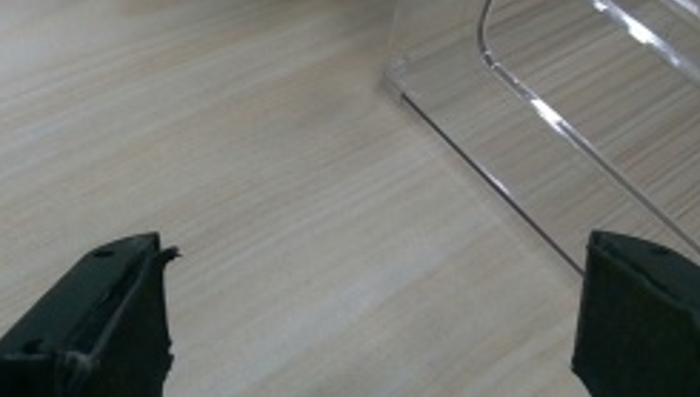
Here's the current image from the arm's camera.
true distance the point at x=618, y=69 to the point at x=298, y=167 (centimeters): 12.1
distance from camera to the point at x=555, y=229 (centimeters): 17.7
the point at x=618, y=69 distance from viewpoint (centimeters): 22.1
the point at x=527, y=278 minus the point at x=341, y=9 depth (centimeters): -5.7
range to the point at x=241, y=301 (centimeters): 15.3
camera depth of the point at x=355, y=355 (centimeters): 14.8
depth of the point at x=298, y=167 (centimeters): 18.0
